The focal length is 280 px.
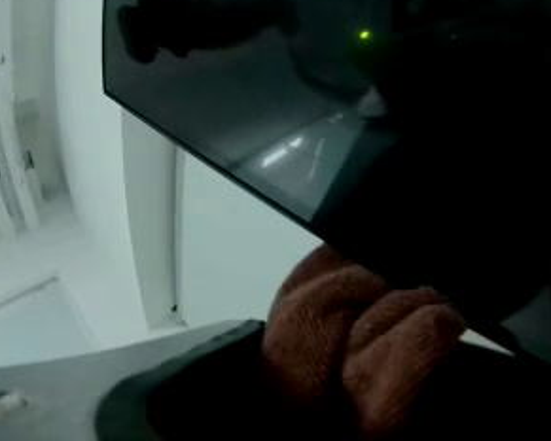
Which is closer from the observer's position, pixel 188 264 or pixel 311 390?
pixel 311 390

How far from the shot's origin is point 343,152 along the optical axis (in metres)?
0.065

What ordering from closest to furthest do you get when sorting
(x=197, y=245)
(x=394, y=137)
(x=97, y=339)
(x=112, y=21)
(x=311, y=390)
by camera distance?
(x=394, y=137), (x=311, y=390), (x=112, y=21), (x=197, y=245), (x=97, y=339)

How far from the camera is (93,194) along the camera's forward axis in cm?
118.9

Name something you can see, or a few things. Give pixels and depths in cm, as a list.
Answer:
- bunched brown cloth [349, 343]: 8.0 cm

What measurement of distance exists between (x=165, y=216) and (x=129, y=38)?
993 millimetres

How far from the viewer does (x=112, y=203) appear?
39.14 inches

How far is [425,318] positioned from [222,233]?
81.8 cm

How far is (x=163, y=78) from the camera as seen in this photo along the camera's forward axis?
0.095 m

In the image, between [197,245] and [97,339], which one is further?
[97,339]

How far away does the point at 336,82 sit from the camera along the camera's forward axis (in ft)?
0.190

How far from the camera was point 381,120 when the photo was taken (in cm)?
5.5

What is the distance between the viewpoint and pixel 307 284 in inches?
3.51

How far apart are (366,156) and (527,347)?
68 mm

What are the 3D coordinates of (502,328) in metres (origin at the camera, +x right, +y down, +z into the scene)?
(0.057, 0.030, 0.059)

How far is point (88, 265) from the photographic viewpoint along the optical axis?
156.6 cm

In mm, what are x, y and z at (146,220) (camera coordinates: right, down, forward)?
(-448, 7, 976)

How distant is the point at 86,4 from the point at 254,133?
1057mm
